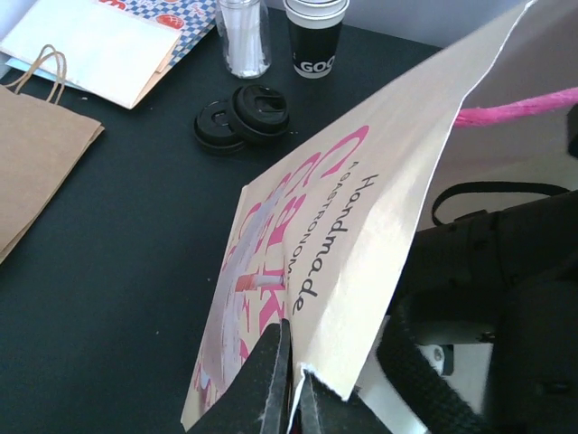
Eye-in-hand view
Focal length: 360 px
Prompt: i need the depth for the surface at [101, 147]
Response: 50.0 centimeters.

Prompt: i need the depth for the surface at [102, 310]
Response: 39.8 centimeters.

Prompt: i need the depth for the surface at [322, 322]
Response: 7.3 centimeters.

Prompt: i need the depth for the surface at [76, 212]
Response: 45.4 centimeters.

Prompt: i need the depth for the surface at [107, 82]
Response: 52.6 centimeters.

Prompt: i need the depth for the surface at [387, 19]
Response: 63.8 centimeters.

